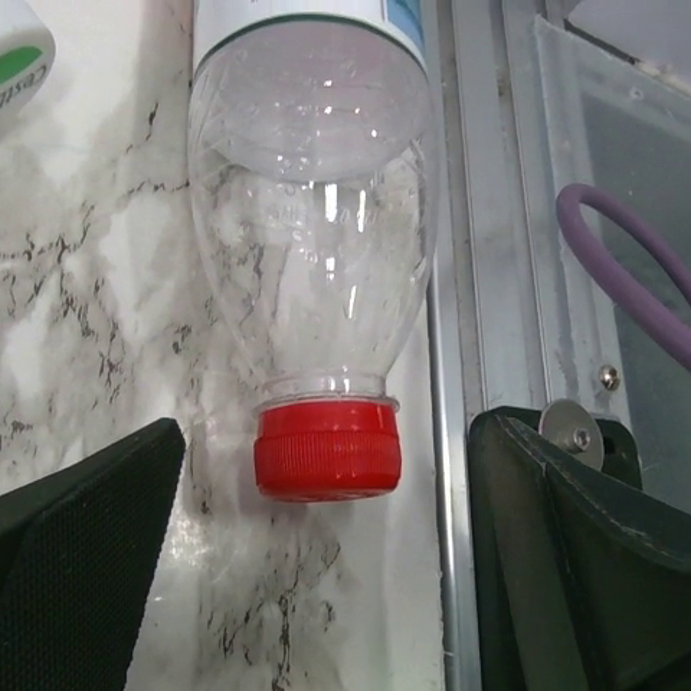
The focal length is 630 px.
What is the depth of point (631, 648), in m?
0.074
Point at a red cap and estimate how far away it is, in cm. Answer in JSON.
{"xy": [327, 449], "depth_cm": 12.6}
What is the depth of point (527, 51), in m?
0.281
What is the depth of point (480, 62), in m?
0.264
